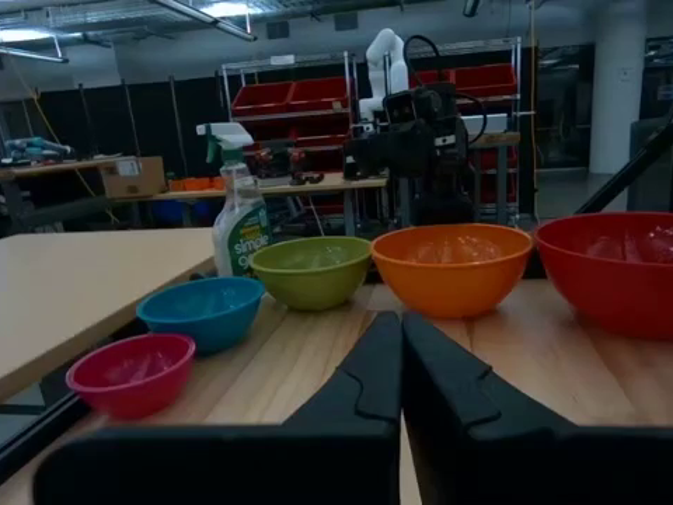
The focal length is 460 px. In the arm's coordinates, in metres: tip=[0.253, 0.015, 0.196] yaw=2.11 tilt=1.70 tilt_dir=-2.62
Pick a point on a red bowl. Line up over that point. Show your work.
Red bowl: at (661, 274)
Where the gripper would land: below the image
Offset right in the image ≈ 0.270 m
Offset up in the image ≈ 0.323 m
Image right, in the arm's axes = (cos(yaw), sin(yaw)) = (cos(2.11), sin(2.11)) = (-0.513, 0.858)
Image up, in the arm's axes = (-sin(yaw), cos(yaw)) = (-0.858, -0.513)
Move = offset right × image right + offset up × image up = 0.270 × (-0.513, 0.858) + 0.323 × (-0.858, -0.513) = (-0.416, 0.066) m
Target = tip + move = (0.253, 0.015) + (-0.416, 0.066) = (-0.163, 0.081) m
Distance to move = √((-0.416)² + 0.066²) = 0.421 m
Lined up to begin with (within 0.02 m)? 0.421 ≥ 0.02, so no
